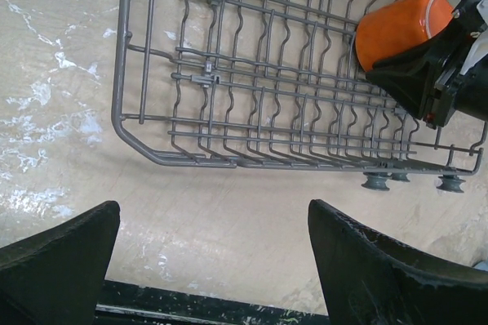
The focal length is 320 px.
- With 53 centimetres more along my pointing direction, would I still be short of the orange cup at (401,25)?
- no
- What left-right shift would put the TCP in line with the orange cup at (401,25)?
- right by 7.4 inches
